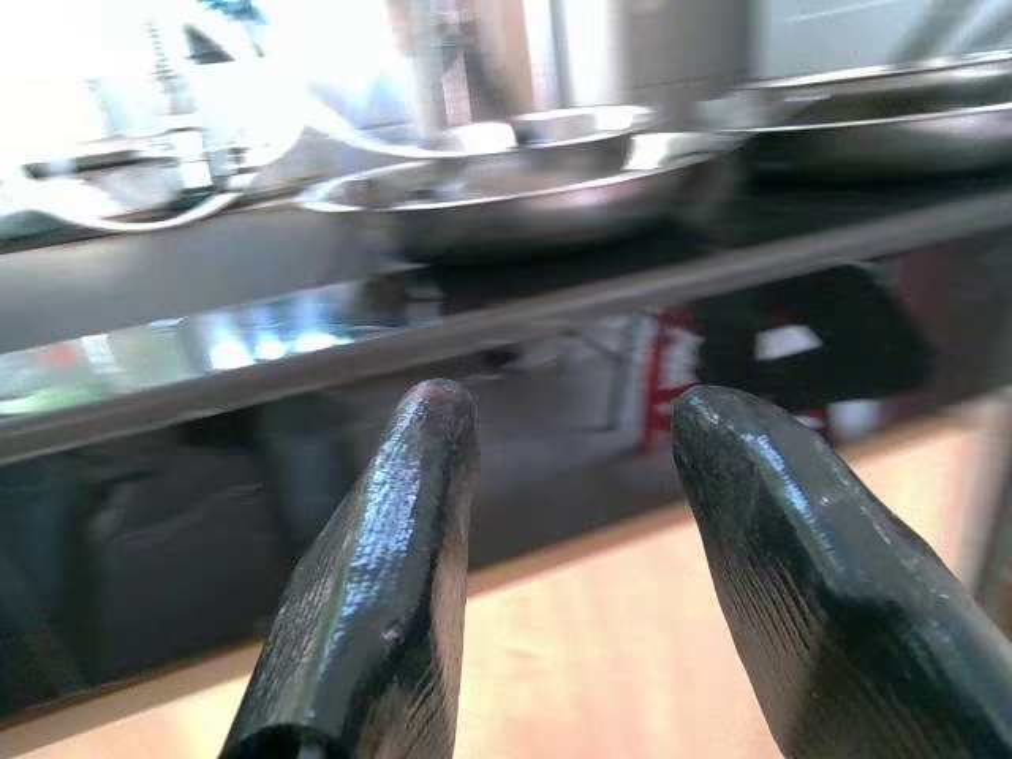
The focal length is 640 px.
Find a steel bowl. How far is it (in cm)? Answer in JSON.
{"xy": [479, 214], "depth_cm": 23.8}
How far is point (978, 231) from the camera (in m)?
0.267
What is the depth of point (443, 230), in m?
0.247
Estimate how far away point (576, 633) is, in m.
0.293
